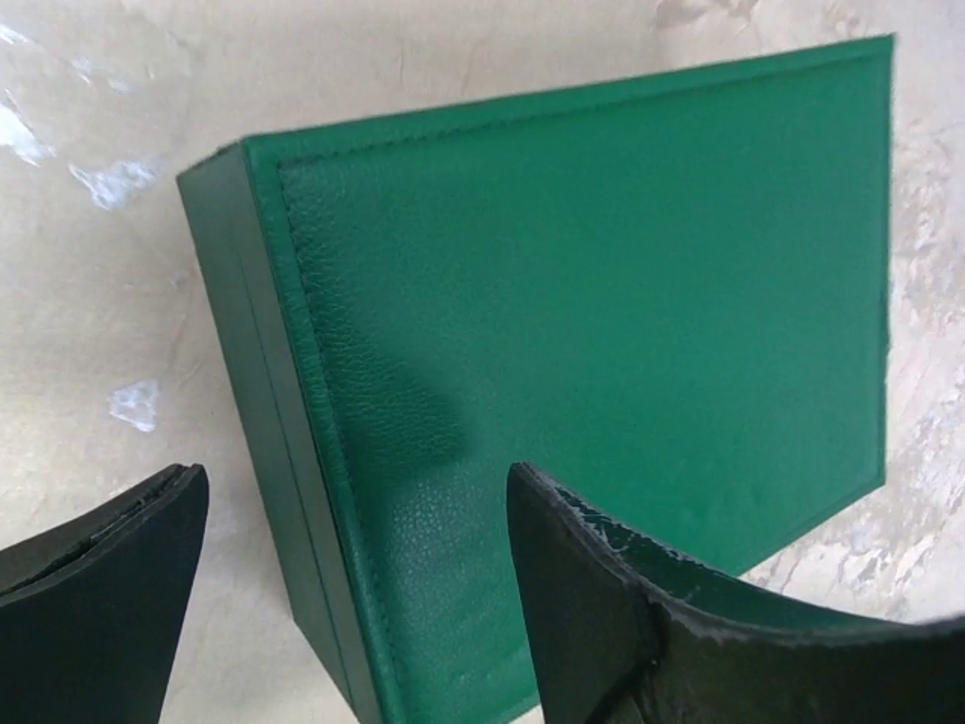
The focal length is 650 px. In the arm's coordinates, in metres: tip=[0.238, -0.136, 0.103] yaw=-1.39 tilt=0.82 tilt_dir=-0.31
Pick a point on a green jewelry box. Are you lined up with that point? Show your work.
Green jewelry box: pixel (558, 278)
Going straight down, the gripper lands at: (351, 475)
Gap right in the image ≈ 0.056 m
Gap up in the image ≈ 0.046 m
Image right, in the arm's axes = (cos(yaw), sin(yaw)) = (cos(-1.39), sin(-1.39)) = (0.180, -0.984)
Image up, in the arm's axes = (-sin(yaw), cos(yaw)) = (0.984, 0.180)
Move = gap right × image right + gap up × image up = 0.056 × (0.180, -0.984) + 0.046 × (0.984, 0.180) = (0.055, -0.047) m
New position = tip + move = (0.238, -0.136) + (0.055, -0.047) = (0.293, -0.183) m
Distance to move = √(0.055² + (-0.047)²) = 0.072 m
Lined up (within 0.02 m)? 0.072 ≥ 0.02, so no
